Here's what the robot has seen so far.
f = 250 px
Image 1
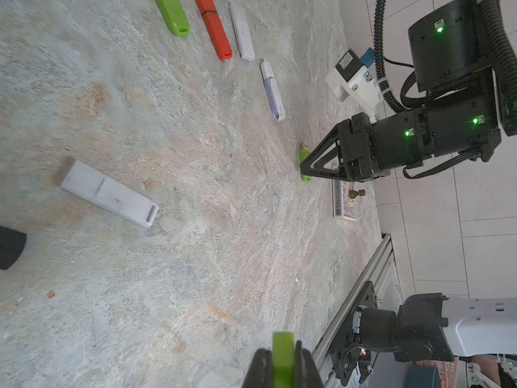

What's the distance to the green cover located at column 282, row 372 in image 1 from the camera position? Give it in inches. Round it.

3 inches

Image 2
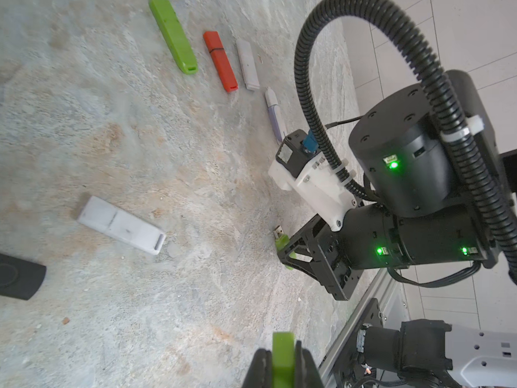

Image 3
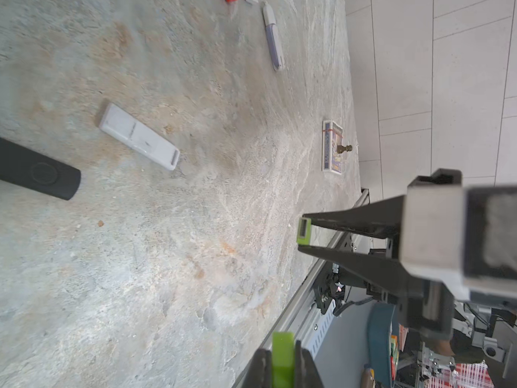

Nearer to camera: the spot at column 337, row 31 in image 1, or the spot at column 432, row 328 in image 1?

The spot at column 432, row 328 in image 1

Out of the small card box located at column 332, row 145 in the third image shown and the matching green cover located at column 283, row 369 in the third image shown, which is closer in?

The matching green cover

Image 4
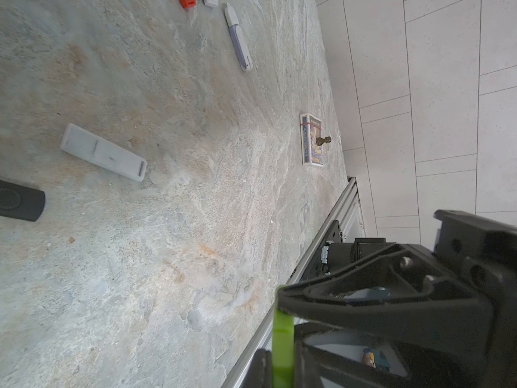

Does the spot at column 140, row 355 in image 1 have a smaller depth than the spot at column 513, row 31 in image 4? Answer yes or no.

Yes

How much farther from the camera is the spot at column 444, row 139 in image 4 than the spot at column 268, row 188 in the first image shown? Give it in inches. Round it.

11 inches

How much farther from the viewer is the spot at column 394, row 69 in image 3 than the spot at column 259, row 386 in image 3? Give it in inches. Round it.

21 inches

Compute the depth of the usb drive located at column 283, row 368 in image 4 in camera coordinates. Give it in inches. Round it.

3 inches

